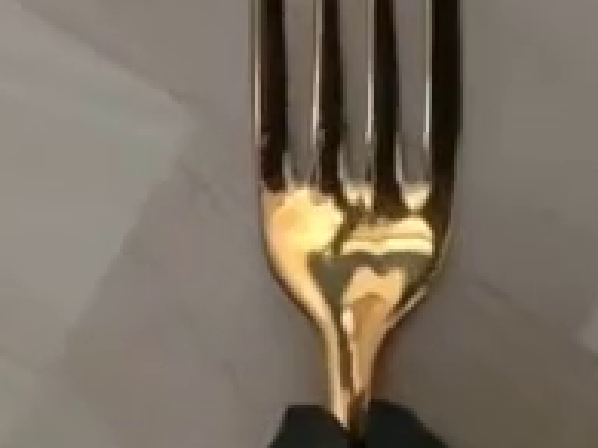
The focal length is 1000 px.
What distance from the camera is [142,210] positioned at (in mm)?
92

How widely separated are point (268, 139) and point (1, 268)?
28 mm

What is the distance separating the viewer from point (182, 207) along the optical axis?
9.1 centimetres

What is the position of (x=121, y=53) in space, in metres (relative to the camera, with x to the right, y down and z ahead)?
(-0.016, -0.015, 0.092)

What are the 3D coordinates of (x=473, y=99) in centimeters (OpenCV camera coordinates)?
(1.5, -1.1, 9.0)

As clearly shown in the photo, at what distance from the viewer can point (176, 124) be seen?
0.300 feet

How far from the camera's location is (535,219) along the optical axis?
0.089m

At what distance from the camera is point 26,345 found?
92 millimetres

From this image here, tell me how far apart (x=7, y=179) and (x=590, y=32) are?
0.054 m

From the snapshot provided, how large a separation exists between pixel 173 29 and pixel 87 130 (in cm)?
1.2

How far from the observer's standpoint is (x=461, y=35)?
0.295 feet

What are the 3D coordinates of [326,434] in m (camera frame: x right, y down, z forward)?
(0.002, 0.019, 0.091)

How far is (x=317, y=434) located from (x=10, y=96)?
0.042 meters

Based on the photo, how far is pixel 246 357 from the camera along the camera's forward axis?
9.1 centimetres

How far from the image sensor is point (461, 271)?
9.0 centimetres

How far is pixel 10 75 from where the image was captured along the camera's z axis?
9.3 centimetres
